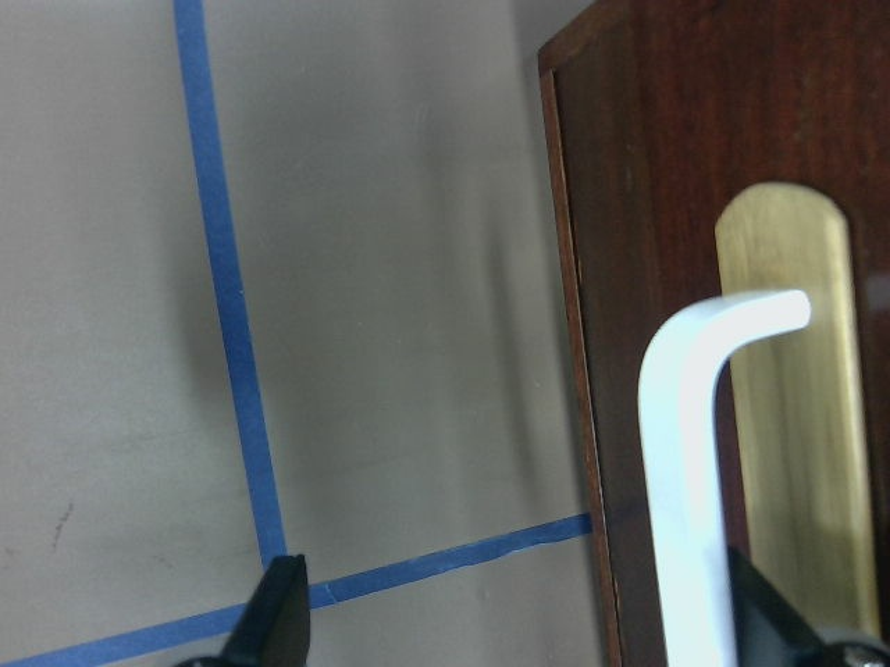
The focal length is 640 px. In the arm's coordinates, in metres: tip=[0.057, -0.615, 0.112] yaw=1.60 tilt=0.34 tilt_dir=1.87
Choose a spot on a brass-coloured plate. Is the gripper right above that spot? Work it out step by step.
Brass-coloured plate: pixel (780, 229)
Spot straight below the gripper: (391, 468)
Offset right in the image ≈ 0.066 m
Offset up in the image ≈ 0.082 m
Image right, in the arm's axes = (cos(yaw), sin(yaw)) = (cos(1.60), sin(1.60)) = (-0.029, 1.000)
Image up, in the arm's axes = (-sin(yaw), cos(yaw)) = (-1.000, -0.029)
Move = offset right * image right + offset up * image up = 0.066 * (-0.029, 1.000) + 0.082 * (-1.000, -0.029) = (-0.084, 0.064) m
Goal = tip + move = (0.057, -0.615) + (-0.084, 0.064) = (-0.027, -0.551) m
Length of the move = sqrt((-0.084)^2 + 0.064^2) = 0.106 m
Lined up (within 0.02 m)? 0.106 >= 0.02, so no
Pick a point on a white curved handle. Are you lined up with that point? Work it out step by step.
White curved handle: pixel (690, 348)
Spot straight below the gripper: (391, 468)
Offset right in the image ≈ 0.032 m
Offset up in the image ≈ 0.055 m
Image right, in the arm's axes = (cos(yaw), sin(yaw)) = (cos(1.60), sin(1.60)) = (-0.029, 1.000)
Image up, in the arm's axes = (-sin(yaw), cos(yaw)) = (-1.000, -0.029)
Move = offset right * image right + offset up * image up = 0.032 * (-0.029, 1.000) + 0.055 * (-1.000, -0.029) = (-0.056, 0.030) m
Goal = tip + move = (0.057, -0.615) + (-0.056, 0.030) = (0.001, -0.585) m
Length of the move = sqrt((-0.056)^2 + 0.030^2) = 0.064 m
Lined up (within 0.02 m)? 0.064 >= 0.02, so no
